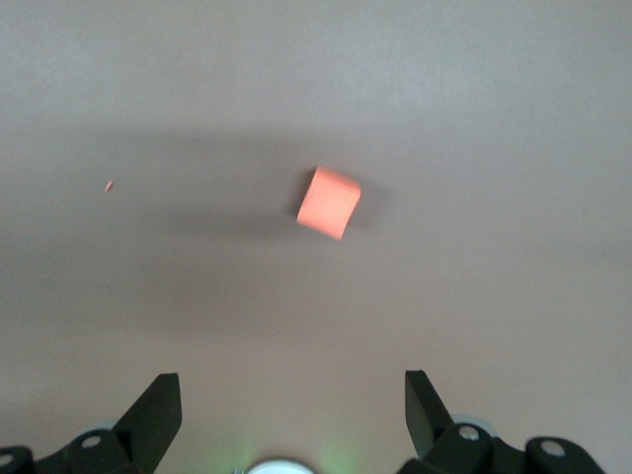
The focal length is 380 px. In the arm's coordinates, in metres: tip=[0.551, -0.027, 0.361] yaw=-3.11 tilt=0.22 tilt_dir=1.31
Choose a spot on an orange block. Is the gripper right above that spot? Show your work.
Orange block: pixel (329, 202)
Where the gripper would land: (322, 203)
Error right in the picture ~ 0.008 m
Error up in the picture ~ 0.001 m
Picture right, in the arm's axes = (cos(yaw), sin(yaw)) = (cos(-3.11), sin(-3.11)) = (-1.000, -0.032)
Picture up, in the arm's axes = (-sin(yaw), cos(yaw)) = (0.032, -1.000)
Move = error right * picture right + error up * picture up = 0.008 * (-1.000, -0.032) + 0.001 * (0.032, -1.000) = (-0.008, -0.001) m
New position = tip + move = (0.551, -0.027) + (-0.008, -0.001) = (0.543, -0.028) m
Distance to move = sqrt((-0.008)**2 + (-0.001)**2) = 0.008 m
Lined up (within 0.02 m)? 0.008 < 0.02, so yes
